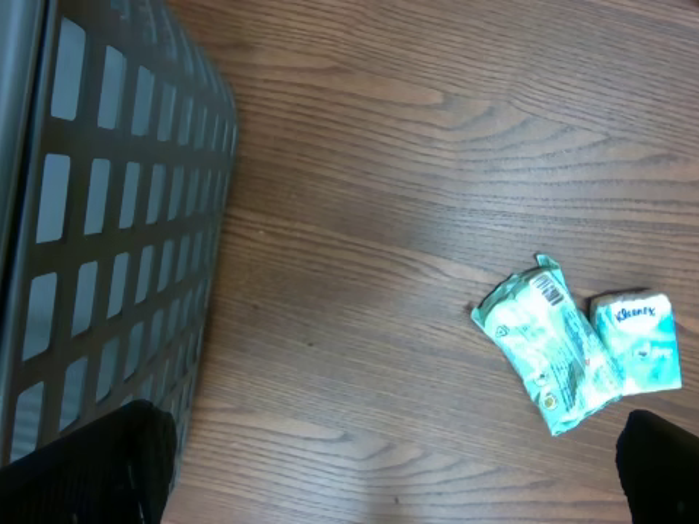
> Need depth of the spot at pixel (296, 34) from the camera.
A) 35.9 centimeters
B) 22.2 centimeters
A
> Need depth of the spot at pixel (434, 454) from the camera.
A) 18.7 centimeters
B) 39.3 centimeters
B
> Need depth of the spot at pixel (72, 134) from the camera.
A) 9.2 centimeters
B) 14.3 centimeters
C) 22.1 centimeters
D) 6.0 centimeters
B
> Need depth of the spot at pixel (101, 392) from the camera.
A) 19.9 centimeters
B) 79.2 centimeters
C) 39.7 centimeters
A
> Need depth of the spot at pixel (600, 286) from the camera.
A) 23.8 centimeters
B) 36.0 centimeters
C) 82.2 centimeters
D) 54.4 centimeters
B
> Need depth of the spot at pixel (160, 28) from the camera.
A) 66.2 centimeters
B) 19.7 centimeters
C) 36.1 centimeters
B
